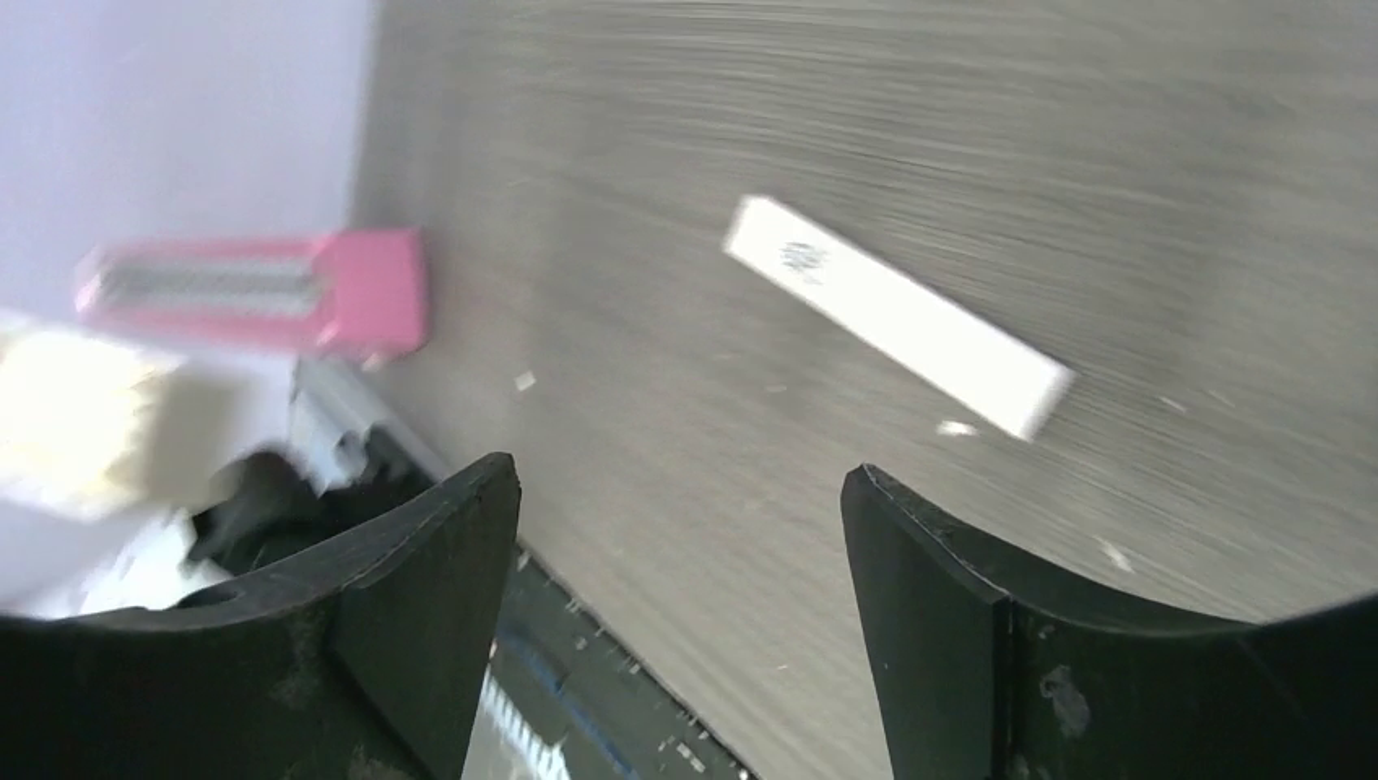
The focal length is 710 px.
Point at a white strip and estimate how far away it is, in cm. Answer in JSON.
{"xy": [979, 364], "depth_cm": 24.9}
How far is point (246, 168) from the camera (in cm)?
63.5
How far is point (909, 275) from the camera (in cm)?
26.7
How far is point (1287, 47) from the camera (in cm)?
18.9
